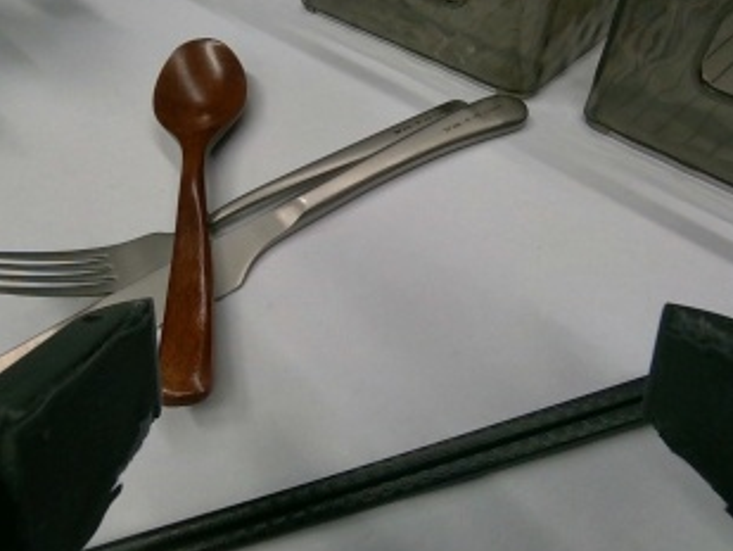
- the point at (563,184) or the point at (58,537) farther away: the point at (563,184)
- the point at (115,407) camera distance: 7 cm
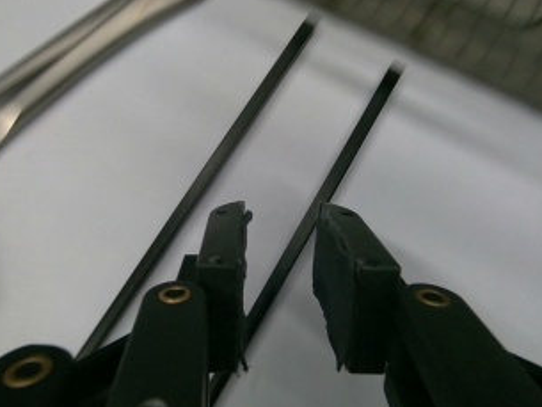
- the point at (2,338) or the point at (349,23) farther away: the point at (349,23)
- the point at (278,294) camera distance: 13 cm
